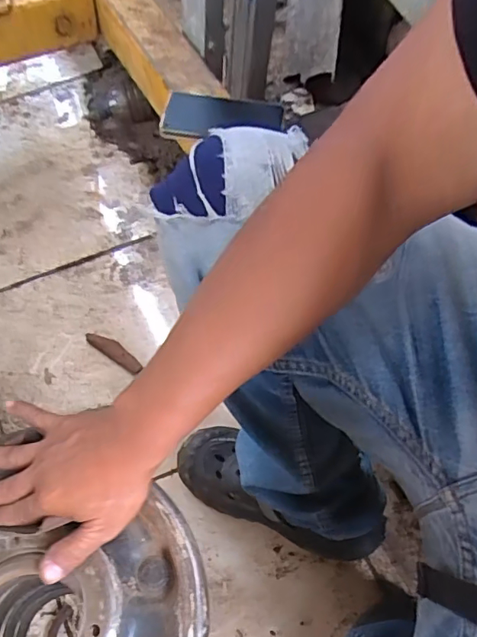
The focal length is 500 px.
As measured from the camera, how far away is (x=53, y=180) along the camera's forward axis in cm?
95.7

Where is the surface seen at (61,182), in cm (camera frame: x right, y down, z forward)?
(-32.0, -20.8, 95.8)

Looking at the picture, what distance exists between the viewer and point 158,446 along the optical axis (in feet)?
1.061

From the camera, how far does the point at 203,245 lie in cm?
40.4

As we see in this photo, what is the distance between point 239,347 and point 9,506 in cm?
21.9

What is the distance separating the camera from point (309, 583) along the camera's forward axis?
1.964 ft

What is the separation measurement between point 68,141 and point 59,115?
61 millimetres

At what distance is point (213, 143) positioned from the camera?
406 mm

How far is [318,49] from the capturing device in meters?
1.057

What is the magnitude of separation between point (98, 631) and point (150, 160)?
841 millimetres

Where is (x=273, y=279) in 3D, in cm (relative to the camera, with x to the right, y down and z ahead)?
(1.8, -1.3, 31.7)

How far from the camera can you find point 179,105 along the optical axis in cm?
79.9

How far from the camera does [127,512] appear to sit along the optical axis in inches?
12.96

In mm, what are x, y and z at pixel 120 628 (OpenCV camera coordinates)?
(-85, 226, 305)

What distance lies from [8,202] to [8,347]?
0.277 meters

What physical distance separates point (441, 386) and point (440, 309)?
0.053 meters

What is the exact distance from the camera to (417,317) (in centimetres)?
37.8

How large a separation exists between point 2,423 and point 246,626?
0.455 metres
